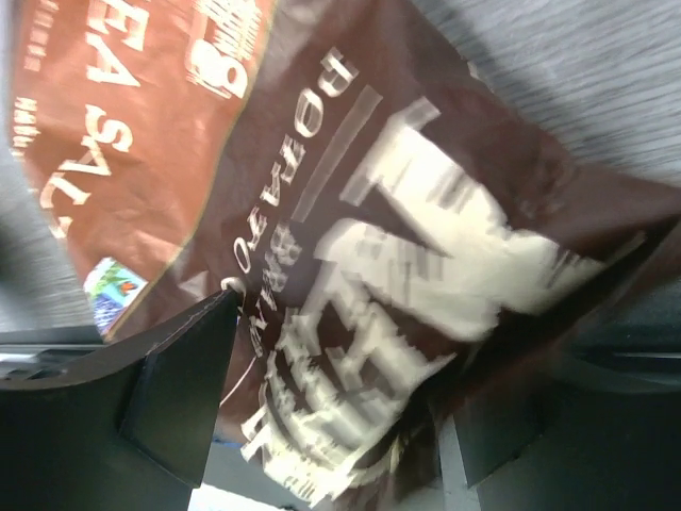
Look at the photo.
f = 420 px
Prompt: Less than 20 centimeters between the lens and pixel (188, 381)?
[A] No
[B] Yes
Response: B

Prompt: Say how far pixel (171, 345) is from pixel (400, 131).
[A] 3.9 centimeters
[B] 24.3 centimeters
[C] 13.2 centimeters
[D] 7.2 centimeters
Response: D

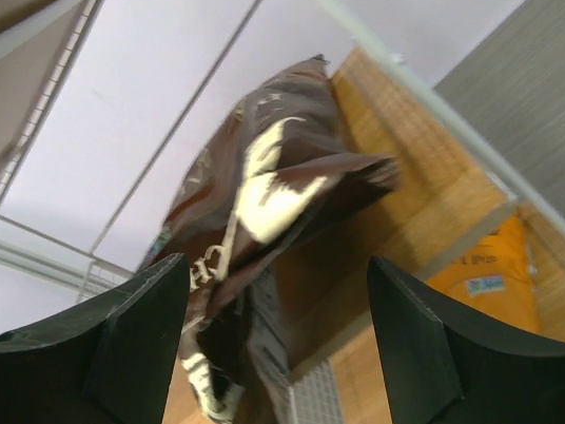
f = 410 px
Prompt: Less than 40 centimeters between the lens and pixel (316, 47)?
[A] No
[B] Yes
Response: A

Prompt: Say how far pixel (62, 27) is from pixel (483, 62).
[A] 34.9 centimeters
[B] 50.7 centimeters
Response: B

